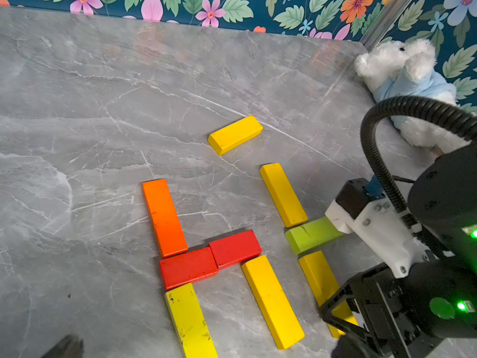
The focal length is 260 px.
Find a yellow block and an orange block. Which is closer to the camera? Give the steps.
Yellow block: pixel (195, 339), depth ~ 24.9 cm
Orange block: pixel (164, 216), depth ~ 29.9 cm
Depths: 24.9 < 29.9
Closer: yellow block
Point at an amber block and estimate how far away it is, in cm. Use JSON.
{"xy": [272, 301], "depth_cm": 28.7}
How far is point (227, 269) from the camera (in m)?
0.30
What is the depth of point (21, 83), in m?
0.35
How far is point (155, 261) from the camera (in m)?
0.29
